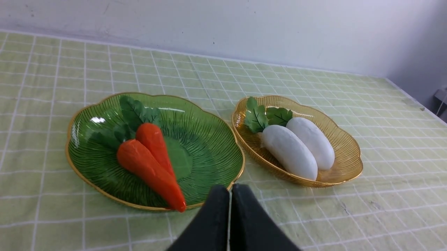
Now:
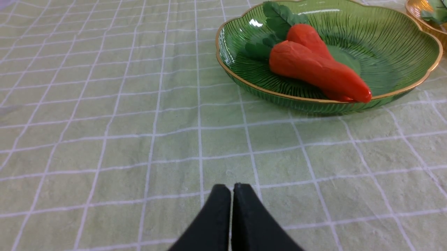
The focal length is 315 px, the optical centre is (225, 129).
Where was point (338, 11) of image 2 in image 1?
[183, 112]
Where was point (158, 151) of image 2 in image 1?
out of view
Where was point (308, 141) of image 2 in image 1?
[136, 238]
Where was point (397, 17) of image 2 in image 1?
[224, 126]
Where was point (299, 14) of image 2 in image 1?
[152, 108]
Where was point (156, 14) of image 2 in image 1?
[11, 73]
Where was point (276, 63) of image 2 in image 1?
[121, 159]
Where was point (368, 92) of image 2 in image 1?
[184, 204]
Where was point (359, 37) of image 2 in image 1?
[197, 135]
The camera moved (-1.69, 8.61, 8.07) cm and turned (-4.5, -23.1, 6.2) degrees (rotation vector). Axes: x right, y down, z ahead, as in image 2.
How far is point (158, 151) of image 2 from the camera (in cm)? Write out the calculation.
In image 1: out of view, so can't triangulate
Estimated depth ≈ 30.4 cm
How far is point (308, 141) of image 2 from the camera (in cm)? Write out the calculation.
In image 1: (136, 238)
Lens distortion: small
With the camera's turn undone = (136, 238) rotated by (4.5, 23.1, -6.2) degrees = (276, 210)
Disparity in y = 210 − 141 = 69 px
Pixels from centre = 210 − 129 = 81 px
Depth = (focal length × move down − pixels from centre × move ahead) / disparity = (315 × 8.61 − 81 × 8.07) / 69 = (2712.15 − 653.67) / 69 = 2058.48 / 69 = 29.8 cm
